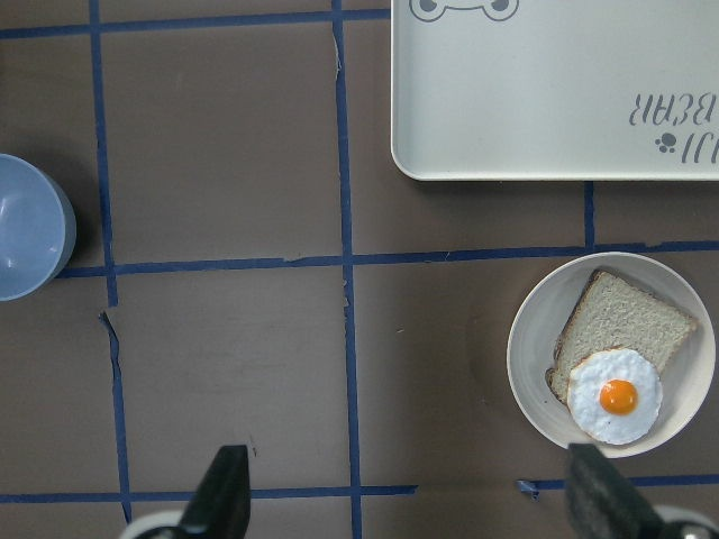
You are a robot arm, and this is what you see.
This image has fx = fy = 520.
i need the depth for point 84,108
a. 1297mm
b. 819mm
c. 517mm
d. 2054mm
c. 517mm
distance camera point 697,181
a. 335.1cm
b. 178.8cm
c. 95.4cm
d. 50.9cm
d. 50.9cm
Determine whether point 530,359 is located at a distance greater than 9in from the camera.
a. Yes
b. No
a. Yes
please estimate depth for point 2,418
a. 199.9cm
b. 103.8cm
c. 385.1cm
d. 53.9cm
d. 53.9cm
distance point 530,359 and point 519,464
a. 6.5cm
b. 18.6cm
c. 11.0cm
c. 11.0cm
